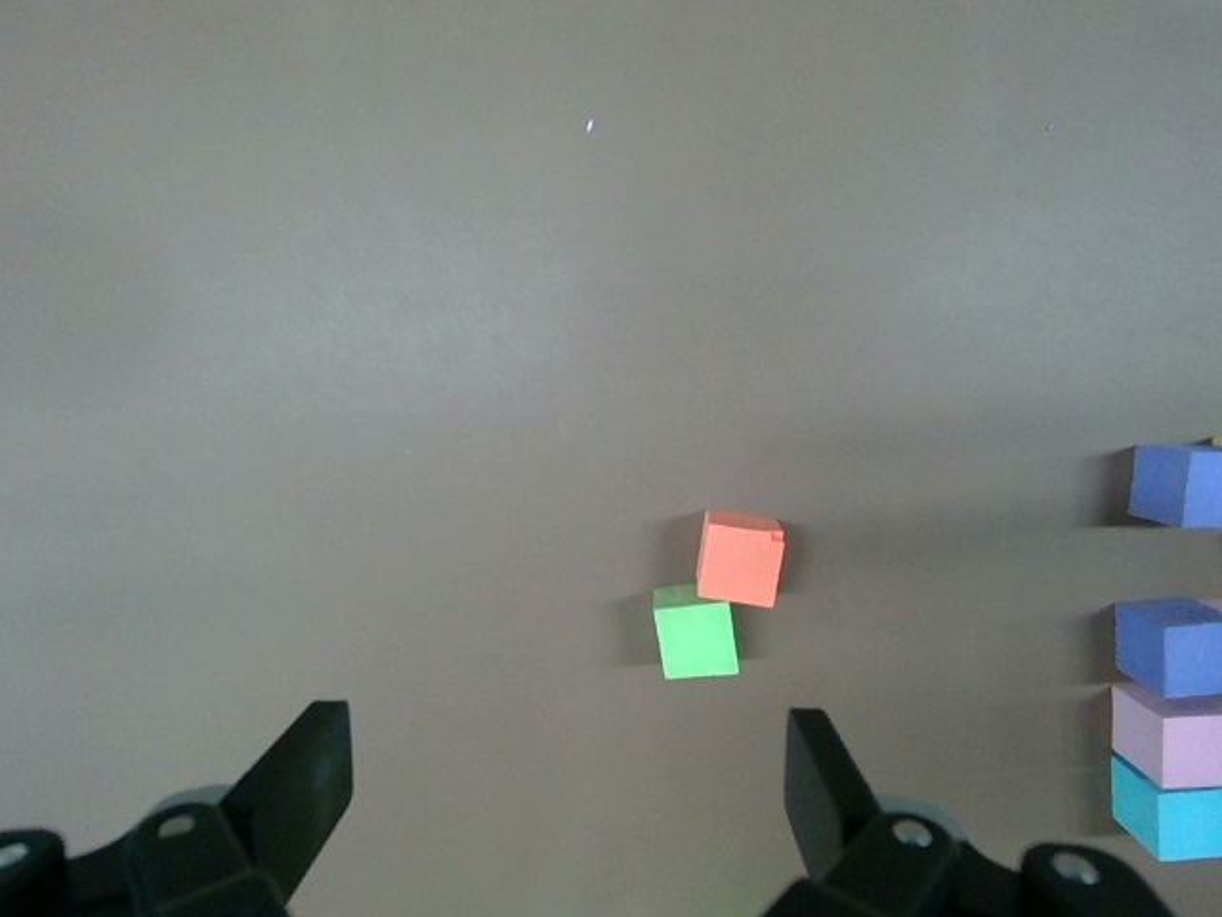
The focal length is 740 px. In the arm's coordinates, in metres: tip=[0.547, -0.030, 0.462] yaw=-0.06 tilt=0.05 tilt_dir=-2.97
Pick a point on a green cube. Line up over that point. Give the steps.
Green cube: at (694, 625)
Where the gripper would land: (634, 484)
Error right in the image: about 0.048 m
Error up in the image: about -0.108 m
Image right, in the arm's axes = (cos(yaw), sin(yaw)) = (cos(-0.06), sin(-0.06)) = (0.998, -0.060)
Image up, in the arm's axes = (-sin(yaw), cos(yaw)) = (0.060, 0.998)
Move = error right * image right + error up * image up = 0.048 * (0.998, -0.060) + (-0.108) * (0.060, 0.998) = (0.041, -0.111) m
Target = tip + move = (0.547, -0.030) + (0.041, -0.111) = (0.588, -0.141) m
Distance to move = sqrt(0.041^2 + (-0.111)^2) = 0.118 m
Lined up before the move (within 0.02 m)? 0.118 >= 0.02, so no
